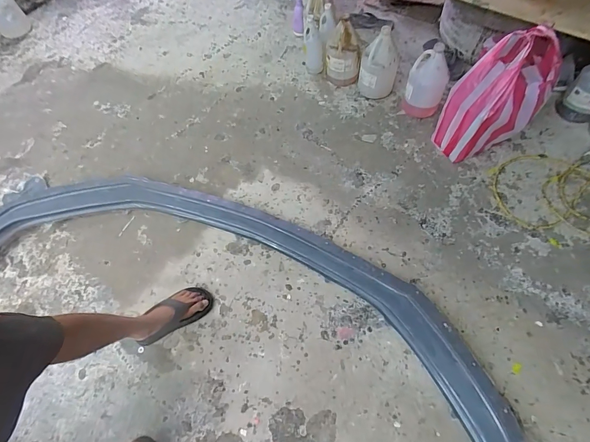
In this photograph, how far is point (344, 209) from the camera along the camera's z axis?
4.179ft

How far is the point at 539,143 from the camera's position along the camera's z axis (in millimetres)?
1358

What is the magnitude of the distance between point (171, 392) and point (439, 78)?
1.480 metres

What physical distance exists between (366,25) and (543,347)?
1729 millimetres

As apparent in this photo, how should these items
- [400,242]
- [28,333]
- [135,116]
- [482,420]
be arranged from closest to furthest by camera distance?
[28,333]
[482,420]
[400,242]
[135,116]

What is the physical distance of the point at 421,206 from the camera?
1249 millimetres

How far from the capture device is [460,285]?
3.638 feet

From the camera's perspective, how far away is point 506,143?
1363 mm

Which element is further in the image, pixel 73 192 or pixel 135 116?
pixel 135 116

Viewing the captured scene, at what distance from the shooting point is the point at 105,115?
5.749ft

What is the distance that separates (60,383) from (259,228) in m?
0.800

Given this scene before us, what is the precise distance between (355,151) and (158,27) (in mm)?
1790

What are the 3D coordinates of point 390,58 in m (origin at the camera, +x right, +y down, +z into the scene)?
(0.384, -0.654, 1.333)

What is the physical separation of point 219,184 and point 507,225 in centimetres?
111.0

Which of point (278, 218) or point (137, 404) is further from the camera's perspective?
point (278, 218)

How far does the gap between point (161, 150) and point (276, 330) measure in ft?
3.335

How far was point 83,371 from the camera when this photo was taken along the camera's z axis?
1.059m

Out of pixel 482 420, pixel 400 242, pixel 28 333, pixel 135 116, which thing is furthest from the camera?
pixel 135 116

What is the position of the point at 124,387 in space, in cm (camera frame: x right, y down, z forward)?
(-53.1, 51.8, 102.7)

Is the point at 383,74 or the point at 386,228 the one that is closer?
the point at 386,228

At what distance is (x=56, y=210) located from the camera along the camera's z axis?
4.455ft

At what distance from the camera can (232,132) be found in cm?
155.6

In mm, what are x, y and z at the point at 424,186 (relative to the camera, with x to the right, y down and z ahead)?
(503, -136, 1288)
